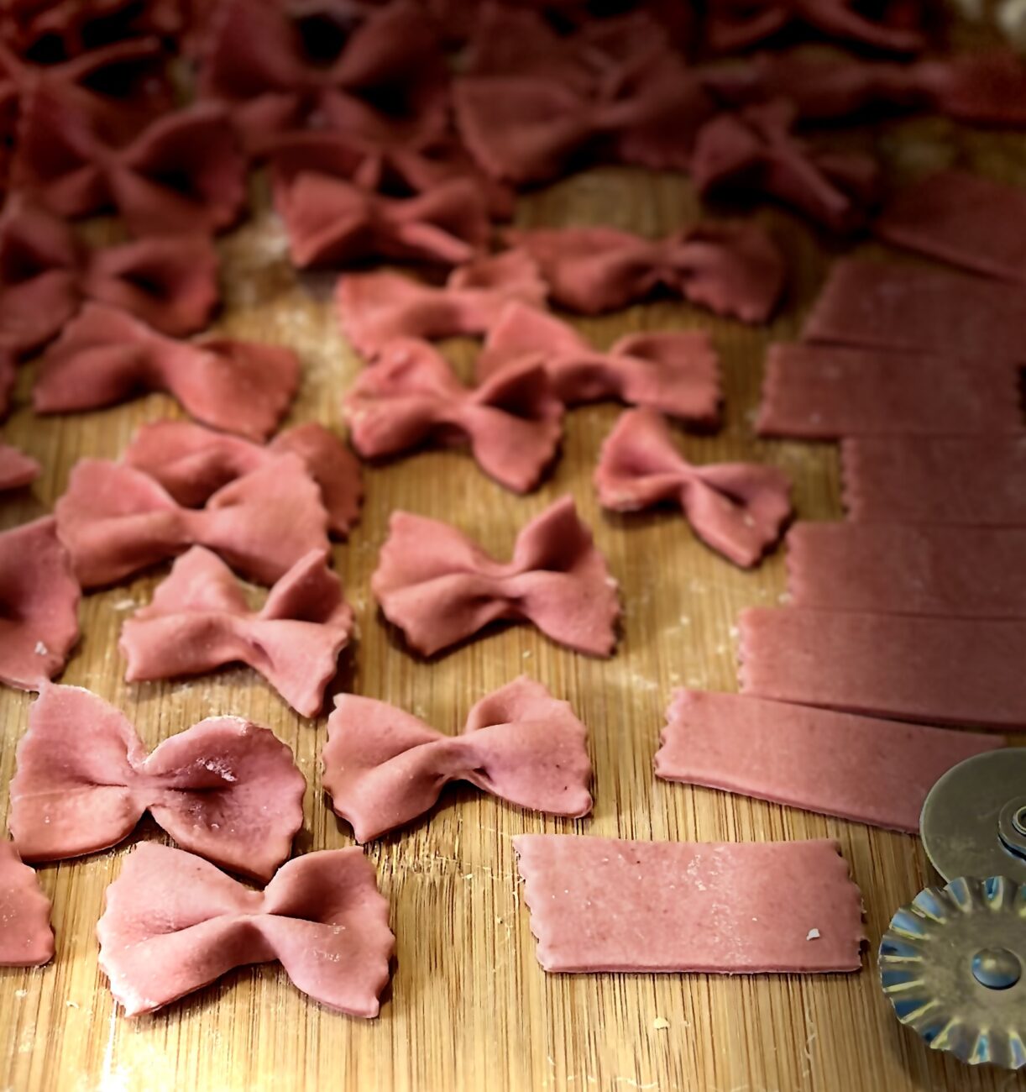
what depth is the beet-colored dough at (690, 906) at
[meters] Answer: 0.327 m
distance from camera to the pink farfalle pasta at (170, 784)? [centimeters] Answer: 33.4 cm
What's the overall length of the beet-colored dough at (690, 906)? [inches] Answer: 2.1 in
